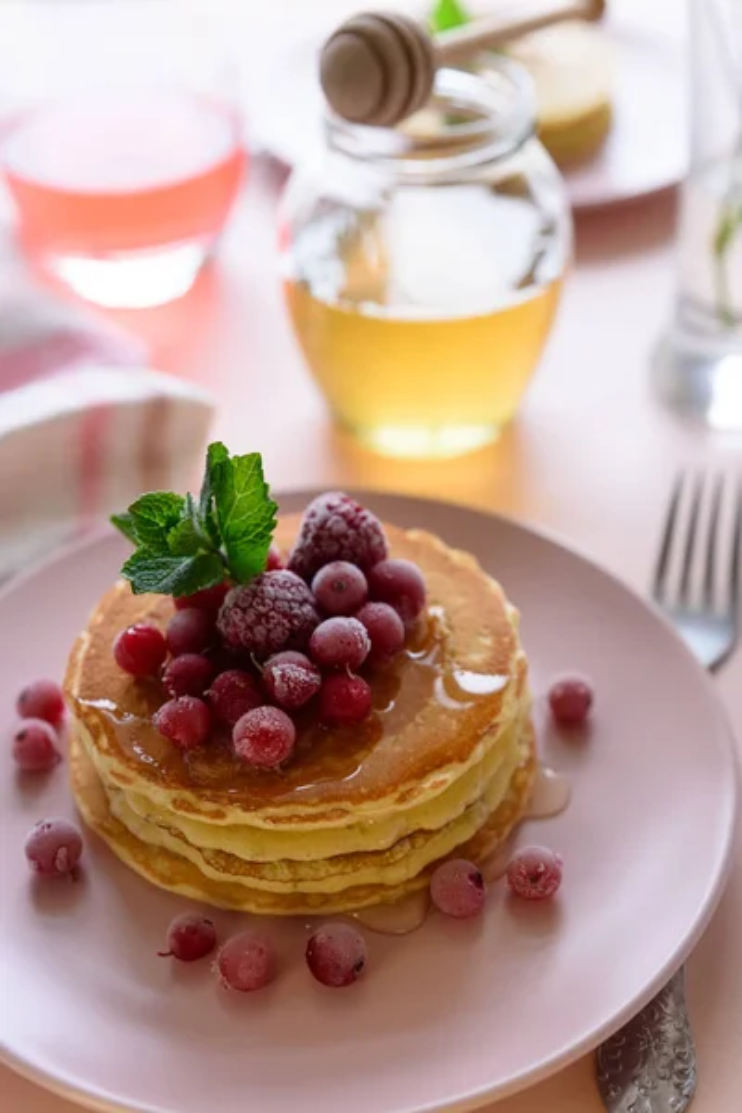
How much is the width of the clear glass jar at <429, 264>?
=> 8.1 cm.
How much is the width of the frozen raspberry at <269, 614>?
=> 2.2 cm.
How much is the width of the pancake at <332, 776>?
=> 10.5 cm.
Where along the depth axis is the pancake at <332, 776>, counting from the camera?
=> 52.3 cm.
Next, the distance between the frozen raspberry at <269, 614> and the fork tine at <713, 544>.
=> 16.3 cm.
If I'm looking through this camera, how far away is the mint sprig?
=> 53.1 cm.
